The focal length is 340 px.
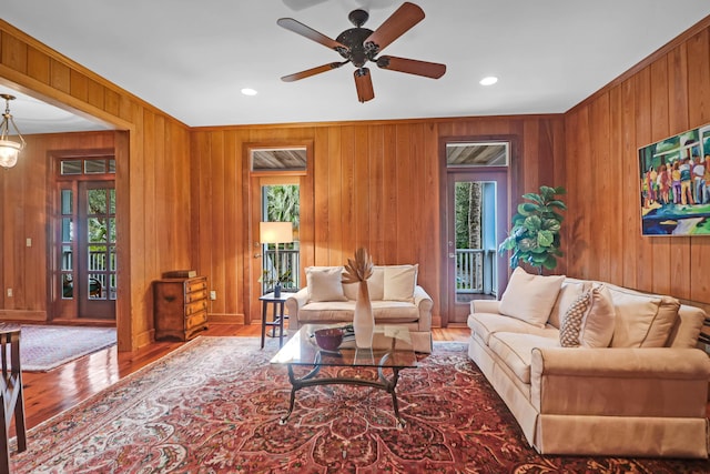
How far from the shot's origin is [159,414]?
2.36 metres

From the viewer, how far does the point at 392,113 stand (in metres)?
4.40

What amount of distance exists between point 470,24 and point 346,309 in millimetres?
2728

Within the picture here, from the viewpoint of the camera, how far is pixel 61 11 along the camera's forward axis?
2.37m

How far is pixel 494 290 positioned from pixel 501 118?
247cm

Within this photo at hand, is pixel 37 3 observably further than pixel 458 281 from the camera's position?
No

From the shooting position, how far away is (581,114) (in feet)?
13.4

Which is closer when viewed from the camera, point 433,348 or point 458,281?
point 433,348

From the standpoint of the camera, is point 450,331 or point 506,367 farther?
point 450,331

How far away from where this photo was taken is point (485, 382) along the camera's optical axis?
2.82 metres

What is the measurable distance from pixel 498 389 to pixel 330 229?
292 centimetres

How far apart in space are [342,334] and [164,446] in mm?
1236

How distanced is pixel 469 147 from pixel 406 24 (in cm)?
313

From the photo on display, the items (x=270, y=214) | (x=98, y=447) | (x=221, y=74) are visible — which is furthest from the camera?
(x=270, y=214)

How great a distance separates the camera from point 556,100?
401cm

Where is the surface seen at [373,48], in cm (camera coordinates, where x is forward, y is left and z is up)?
(230, -12, 127)

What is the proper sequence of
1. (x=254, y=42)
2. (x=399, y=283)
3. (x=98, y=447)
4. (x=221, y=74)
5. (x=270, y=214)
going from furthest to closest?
(x=270, y=214) → (x=399, y=283) → (x=221, y=74) → (x=254, y=42) → (x=98, y=447)

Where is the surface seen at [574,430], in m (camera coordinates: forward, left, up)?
(1.86, -1.19, -1.05)

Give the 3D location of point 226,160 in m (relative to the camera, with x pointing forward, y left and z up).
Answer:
(4.90, 1.84, 1.10)

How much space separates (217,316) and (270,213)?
1654mm

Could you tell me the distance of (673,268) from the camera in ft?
9.25

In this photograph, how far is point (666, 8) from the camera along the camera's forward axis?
93.9 inches

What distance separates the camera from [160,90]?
367 cm
